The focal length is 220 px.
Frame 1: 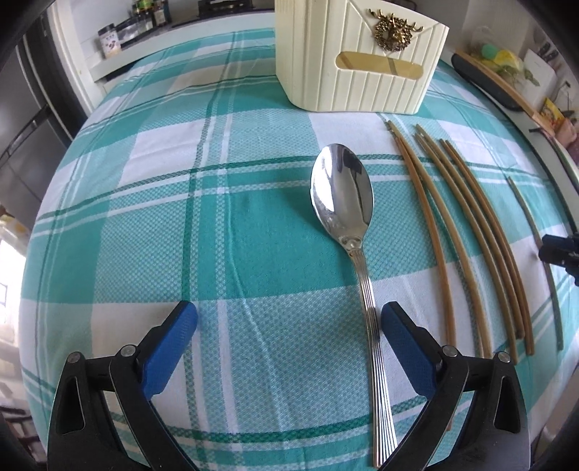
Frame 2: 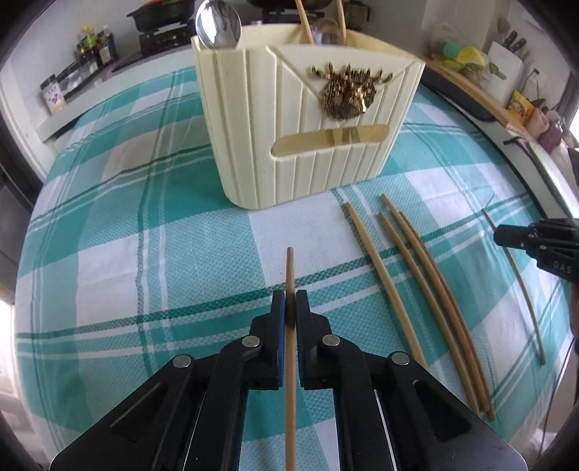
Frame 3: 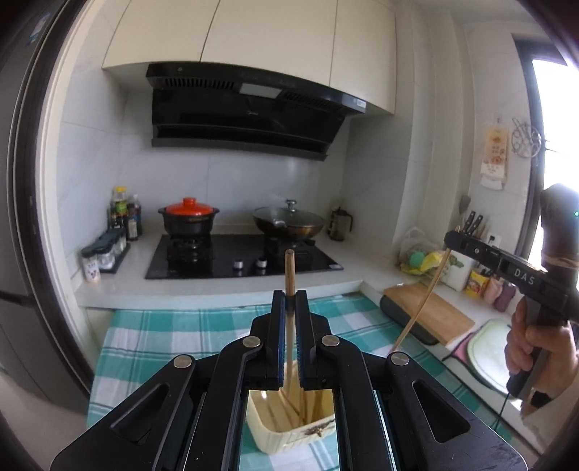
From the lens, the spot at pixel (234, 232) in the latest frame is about 115.6 centimeters away.
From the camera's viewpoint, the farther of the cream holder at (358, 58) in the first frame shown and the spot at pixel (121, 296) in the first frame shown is the cream holder at (358, 58) in the first frame shown.
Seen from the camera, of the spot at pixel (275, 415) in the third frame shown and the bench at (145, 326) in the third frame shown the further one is the bench at (145, 326) in the third frame shown.
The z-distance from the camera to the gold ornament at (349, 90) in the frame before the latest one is 10.5 centimeters.
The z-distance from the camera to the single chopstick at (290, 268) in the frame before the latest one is 14.2 centimeters.
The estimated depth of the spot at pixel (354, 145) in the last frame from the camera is 118.4 centimeters.
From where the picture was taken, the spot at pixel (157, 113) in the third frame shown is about 70.3 centimeters away.
